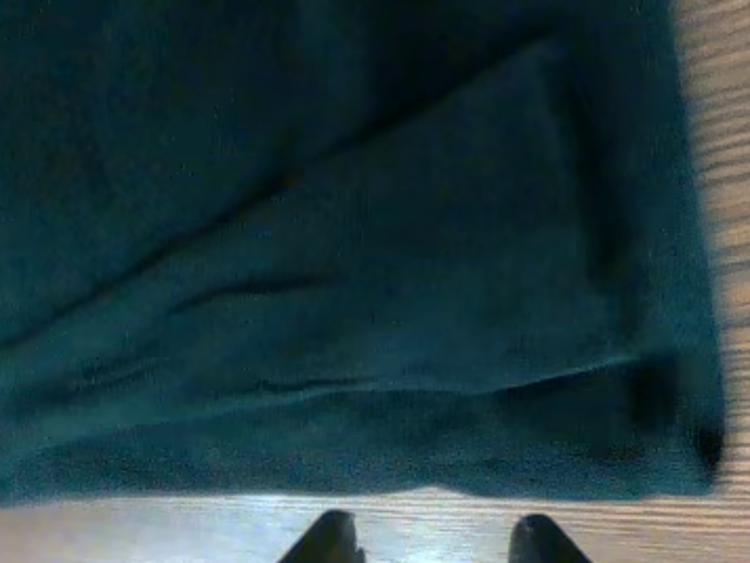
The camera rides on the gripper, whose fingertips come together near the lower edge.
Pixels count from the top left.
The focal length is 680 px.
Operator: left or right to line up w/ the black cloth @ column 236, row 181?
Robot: left
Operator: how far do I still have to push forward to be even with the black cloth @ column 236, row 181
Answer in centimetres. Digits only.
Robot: 9.8
